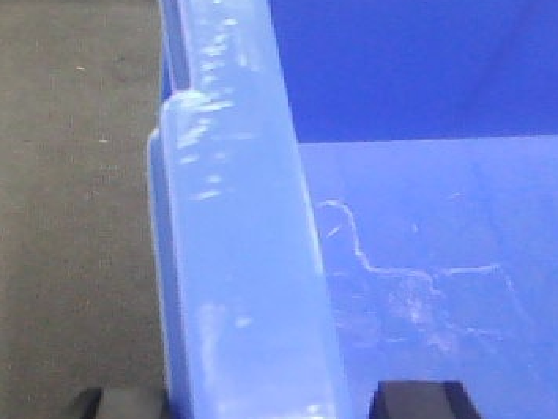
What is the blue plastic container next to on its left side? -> A dull brownish-grey surface
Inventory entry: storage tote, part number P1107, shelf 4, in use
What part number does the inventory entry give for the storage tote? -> The part number given for the storage tote is P1107.
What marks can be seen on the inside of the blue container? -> There are thin, pale, winding lines and scuffs on it.
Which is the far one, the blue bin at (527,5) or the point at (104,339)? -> point at (104,339)
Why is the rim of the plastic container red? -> It isn't red; it's blue.
